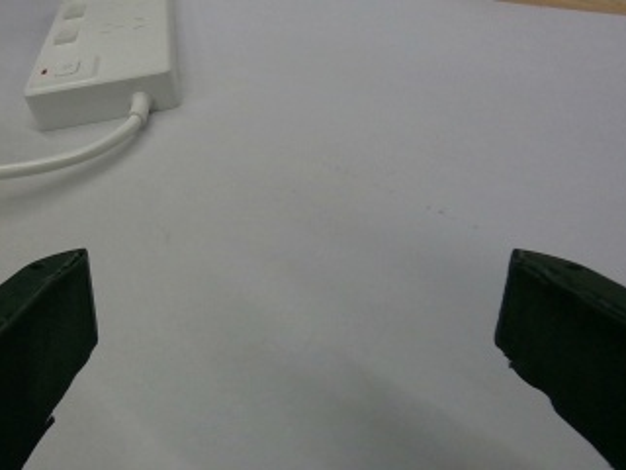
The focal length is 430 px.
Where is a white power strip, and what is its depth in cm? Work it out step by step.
Pixel: (108, 53)
Edge pixels: (33, 66), (176, 55)
Size in the image = √((176 − 33)² + (66 − 55)²) = 143 px
True size ≈ 8.7 cm
Distance = focal length × true size / size in the image = 430 × 8.7 / 143 = 26.2 cm
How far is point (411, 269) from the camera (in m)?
0.16
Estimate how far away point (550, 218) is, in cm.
17.2
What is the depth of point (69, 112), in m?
0.25
